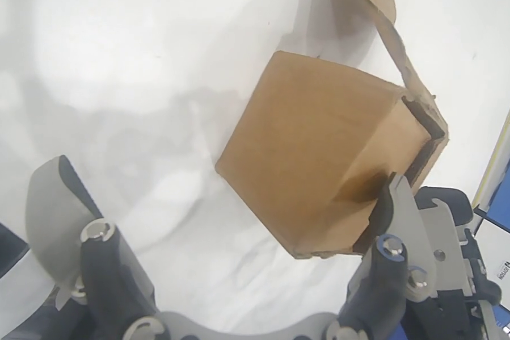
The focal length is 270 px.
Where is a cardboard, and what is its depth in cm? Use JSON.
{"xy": [320, 135], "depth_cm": 12.5}
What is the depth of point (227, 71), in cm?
14.8
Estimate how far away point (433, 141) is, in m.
0.134
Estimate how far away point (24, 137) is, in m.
0.113
